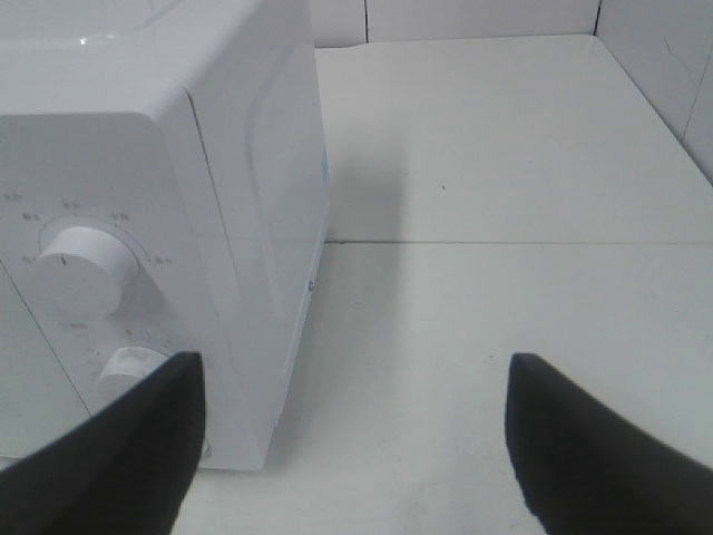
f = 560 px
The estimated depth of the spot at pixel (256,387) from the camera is 325 mm.
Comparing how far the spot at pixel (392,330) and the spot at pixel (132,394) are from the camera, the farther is the spot at pixel (392,330).
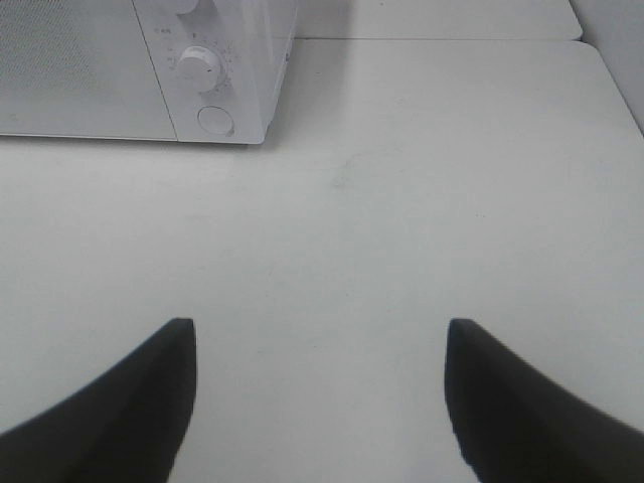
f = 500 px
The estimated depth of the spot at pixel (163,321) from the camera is 403 mm.
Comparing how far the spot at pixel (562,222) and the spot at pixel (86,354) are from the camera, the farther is the spot at pixel (562,222).
